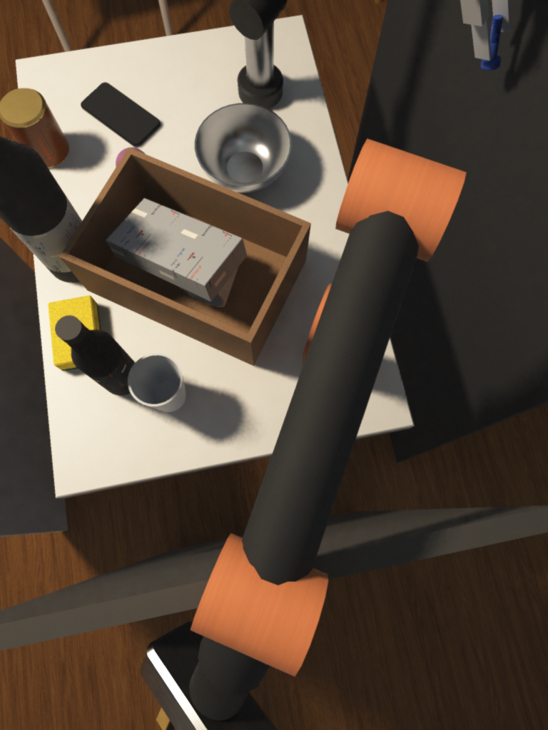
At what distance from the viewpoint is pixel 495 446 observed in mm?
1700

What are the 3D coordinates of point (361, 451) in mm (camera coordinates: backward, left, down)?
(-1694, -273, 271)

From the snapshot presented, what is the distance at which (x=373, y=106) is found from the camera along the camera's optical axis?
4.127ft

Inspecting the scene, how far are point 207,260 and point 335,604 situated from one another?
1.211 meters

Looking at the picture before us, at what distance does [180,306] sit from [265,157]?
359 millimetres

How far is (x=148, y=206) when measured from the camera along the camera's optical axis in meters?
0.816

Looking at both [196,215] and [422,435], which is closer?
[196,215]

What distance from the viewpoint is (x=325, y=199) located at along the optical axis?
3.041 feet

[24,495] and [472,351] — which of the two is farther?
[24,495]

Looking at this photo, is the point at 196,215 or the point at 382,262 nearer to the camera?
the point at 382,262

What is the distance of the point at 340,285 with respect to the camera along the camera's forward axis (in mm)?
420

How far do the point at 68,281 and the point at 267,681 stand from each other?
1.250m

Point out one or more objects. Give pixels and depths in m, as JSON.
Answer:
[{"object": "phone", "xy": [120, 114], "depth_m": 0.962}, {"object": "bolt", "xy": [494, 44], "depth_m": 0.659}]

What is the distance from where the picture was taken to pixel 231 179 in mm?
932

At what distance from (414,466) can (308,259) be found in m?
1.000

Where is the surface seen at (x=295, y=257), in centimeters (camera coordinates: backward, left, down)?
(-77.7, -3.0, -15.4)

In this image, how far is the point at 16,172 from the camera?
642 millimetres

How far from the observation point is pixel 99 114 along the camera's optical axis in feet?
3.155
